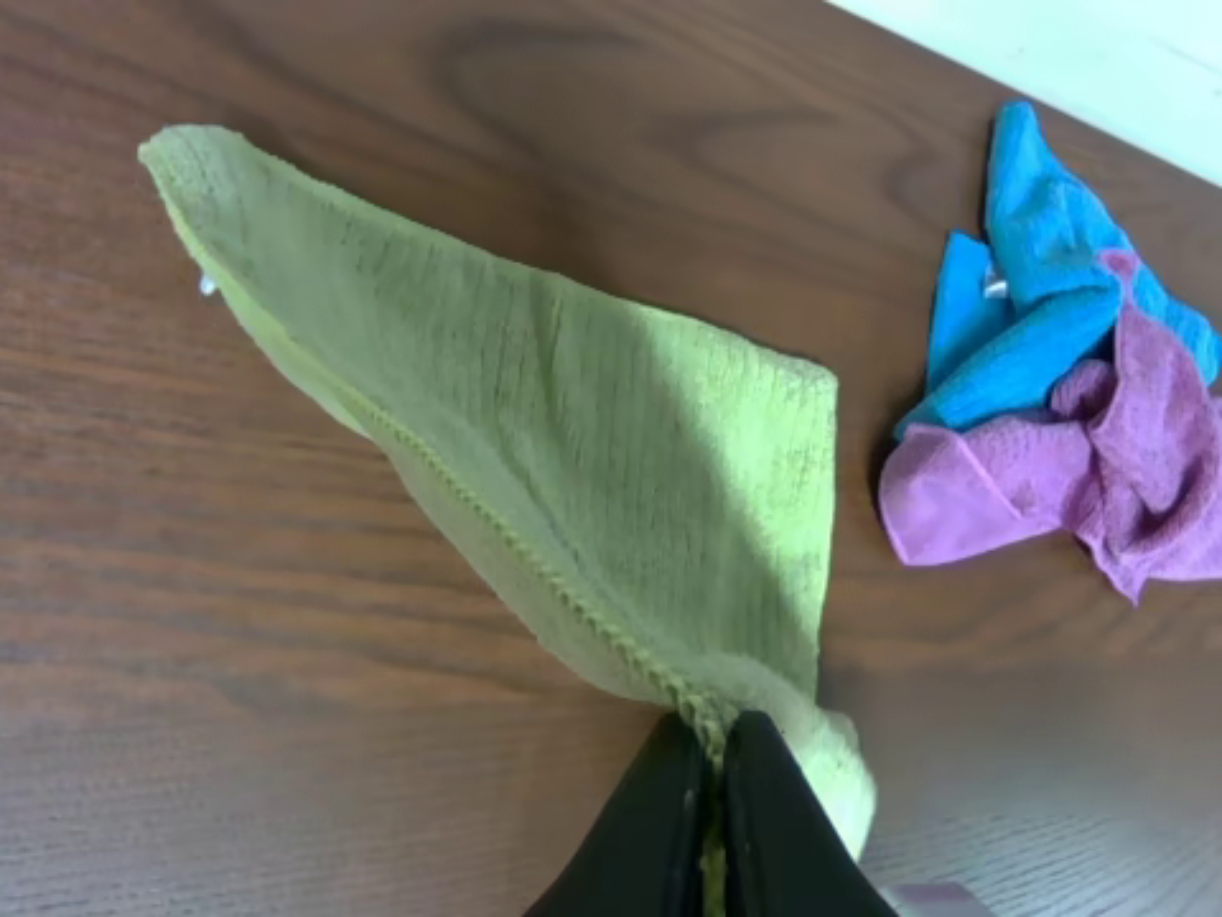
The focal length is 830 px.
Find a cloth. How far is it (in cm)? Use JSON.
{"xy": [576, 434], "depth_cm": 32.0}
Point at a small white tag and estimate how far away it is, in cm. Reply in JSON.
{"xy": [207, 286], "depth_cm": 27.0}
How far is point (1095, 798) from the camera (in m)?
0.480
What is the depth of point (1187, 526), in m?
0.463
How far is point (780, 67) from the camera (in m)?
0.409
